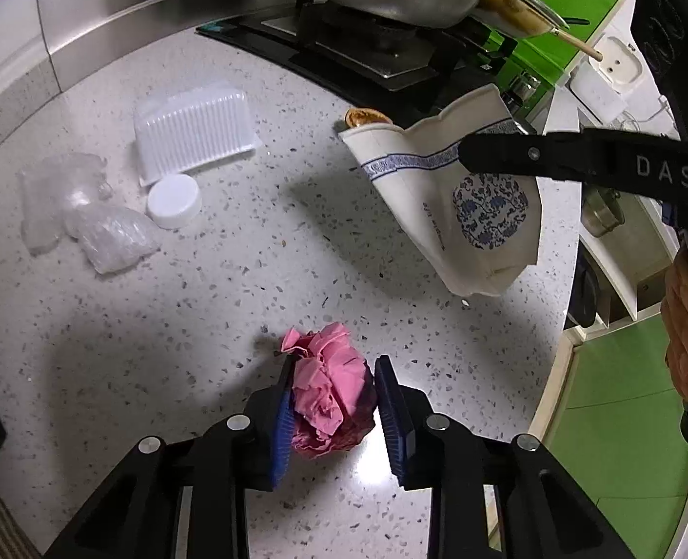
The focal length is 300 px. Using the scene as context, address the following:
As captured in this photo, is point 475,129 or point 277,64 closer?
point 475,129

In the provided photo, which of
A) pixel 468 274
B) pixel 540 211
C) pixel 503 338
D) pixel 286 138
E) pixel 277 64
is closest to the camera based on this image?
pixel 540 211

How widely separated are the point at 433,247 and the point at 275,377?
9.4cm

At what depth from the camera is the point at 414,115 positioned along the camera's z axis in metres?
0.234

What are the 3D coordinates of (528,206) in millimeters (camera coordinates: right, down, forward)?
(83, -33, 113)

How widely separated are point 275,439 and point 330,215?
131mm

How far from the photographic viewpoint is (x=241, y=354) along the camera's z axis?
13.2 cm

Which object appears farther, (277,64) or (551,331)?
(277,64)

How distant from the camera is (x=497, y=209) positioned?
124 millimetres

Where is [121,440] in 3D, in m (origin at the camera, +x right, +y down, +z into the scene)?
(-0.107, 0.076, 0.098)

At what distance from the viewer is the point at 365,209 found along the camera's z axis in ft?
0.602

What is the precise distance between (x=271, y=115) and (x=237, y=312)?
0.507ft

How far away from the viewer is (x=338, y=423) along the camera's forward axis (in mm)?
96

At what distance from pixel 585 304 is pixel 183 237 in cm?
117.8

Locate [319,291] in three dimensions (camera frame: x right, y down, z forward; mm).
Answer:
(-13, 6, 154)

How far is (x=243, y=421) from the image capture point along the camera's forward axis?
7.5cm

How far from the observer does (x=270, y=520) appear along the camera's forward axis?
0.103 meters

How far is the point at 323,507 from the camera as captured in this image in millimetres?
111

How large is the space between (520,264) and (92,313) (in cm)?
21.6

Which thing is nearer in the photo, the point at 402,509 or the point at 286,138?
the point at 402,509

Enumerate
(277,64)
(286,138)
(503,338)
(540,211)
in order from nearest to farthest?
1. (540,211)
2. (503,338)
3. (286,138)
4. (277,64)

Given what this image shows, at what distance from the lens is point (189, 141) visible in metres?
0.143
